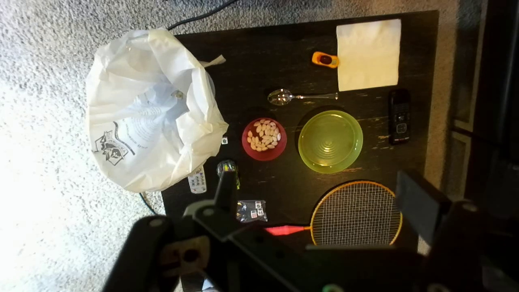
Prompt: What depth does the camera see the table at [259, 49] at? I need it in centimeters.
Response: Approximately 76.9 centimeters

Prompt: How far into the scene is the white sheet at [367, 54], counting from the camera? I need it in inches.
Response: Approximately 30.8 inches

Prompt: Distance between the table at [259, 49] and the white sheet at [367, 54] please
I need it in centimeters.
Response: Approximately 28.5 centimeters

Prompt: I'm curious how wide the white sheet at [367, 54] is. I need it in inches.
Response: Approximately 6.4 inches

